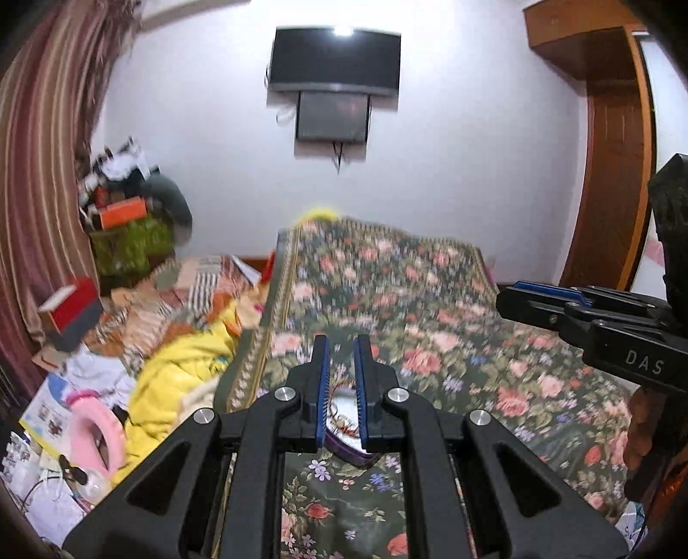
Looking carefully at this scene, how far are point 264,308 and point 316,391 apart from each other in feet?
1.814

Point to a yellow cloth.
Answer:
(184,370)

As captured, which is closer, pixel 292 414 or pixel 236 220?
pixel 292 414

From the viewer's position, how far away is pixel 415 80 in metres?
1.219

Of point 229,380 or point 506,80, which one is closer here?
point 229,380

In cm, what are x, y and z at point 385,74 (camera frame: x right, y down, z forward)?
(23.6, -116.0, 115.7)

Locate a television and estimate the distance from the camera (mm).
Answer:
[335,59], 1104 mm

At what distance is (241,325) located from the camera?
0.564 m

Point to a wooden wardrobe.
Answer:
(616, 171)

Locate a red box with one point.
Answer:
(72,305)

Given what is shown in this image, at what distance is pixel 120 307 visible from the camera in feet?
2.113

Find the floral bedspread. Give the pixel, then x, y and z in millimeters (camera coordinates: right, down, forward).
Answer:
(430, 301), at (206, 52, 607)

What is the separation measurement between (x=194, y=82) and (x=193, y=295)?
135.7 cm

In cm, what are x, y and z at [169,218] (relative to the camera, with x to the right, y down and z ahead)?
(-111.8, -38.6, 140.3)

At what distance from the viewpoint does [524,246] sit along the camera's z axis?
175.0cm

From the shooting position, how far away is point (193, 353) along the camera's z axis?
0.410 metres

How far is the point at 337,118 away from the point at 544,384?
1.457 meters

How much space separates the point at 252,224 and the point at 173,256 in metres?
0.634

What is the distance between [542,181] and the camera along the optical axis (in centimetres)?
150.7

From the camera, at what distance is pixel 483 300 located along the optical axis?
768 mm

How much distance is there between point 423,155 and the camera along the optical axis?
143.8 cm

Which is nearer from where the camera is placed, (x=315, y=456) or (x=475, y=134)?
(x=315, y=456)
